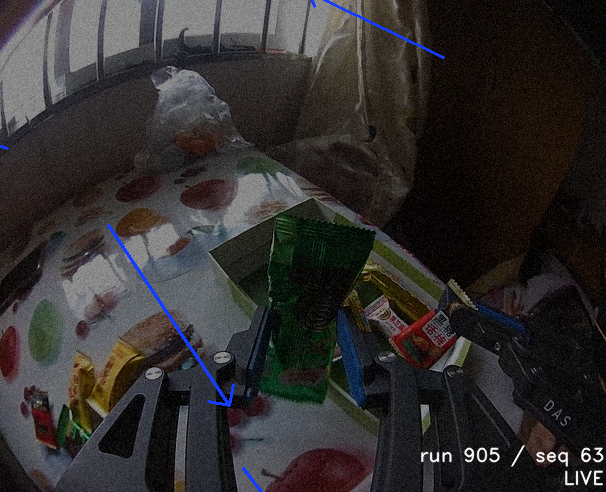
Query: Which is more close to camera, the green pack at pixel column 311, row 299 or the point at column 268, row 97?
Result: green pack at pixel column 311, row 299
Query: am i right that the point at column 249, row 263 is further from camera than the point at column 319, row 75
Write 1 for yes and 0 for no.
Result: 0
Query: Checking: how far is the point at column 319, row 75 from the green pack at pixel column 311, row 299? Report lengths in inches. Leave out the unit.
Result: 26.7
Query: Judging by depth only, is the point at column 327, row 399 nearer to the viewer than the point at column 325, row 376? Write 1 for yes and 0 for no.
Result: 0
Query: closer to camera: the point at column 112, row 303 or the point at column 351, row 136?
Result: point at column 112, row 303
